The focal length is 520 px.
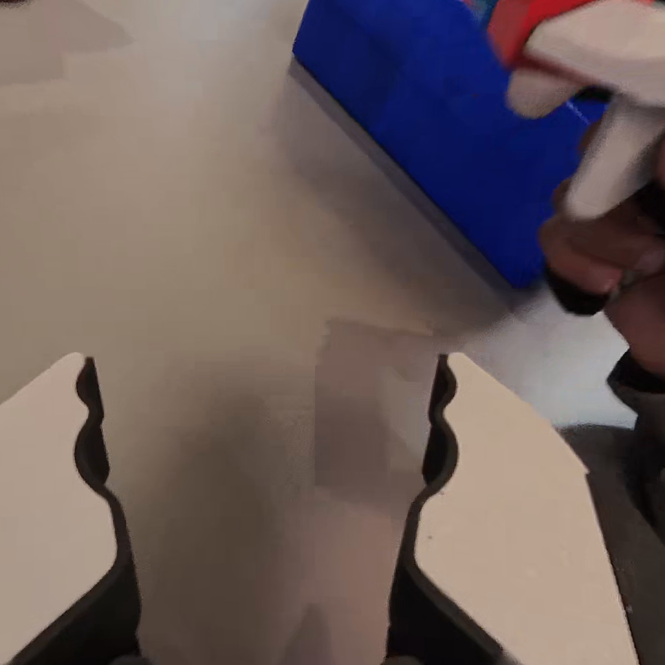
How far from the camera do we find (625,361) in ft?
1.005

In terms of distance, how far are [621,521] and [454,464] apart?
0.98 inches

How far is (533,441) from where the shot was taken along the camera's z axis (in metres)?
0.097

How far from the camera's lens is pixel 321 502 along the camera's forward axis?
209 millimetres

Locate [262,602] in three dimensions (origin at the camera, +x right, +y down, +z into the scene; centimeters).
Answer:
(-2.5, 9.6, 17.2)

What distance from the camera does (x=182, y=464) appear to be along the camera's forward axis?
188 mm

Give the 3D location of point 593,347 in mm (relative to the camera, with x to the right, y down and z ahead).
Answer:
(190, 15, 416)

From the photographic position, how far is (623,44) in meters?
0.157

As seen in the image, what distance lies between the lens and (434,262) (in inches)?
14.59

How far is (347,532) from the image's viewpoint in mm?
208

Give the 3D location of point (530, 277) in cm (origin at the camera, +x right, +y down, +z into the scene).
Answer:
(13.5, -3.5, 39.2)

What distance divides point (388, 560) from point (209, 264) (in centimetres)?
16.1

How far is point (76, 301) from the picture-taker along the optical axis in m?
0.207

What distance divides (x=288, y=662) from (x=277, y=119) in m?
0.334

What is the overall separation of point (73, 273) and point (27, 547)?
6.78 inches

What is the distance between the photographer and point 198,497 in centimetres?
18.3
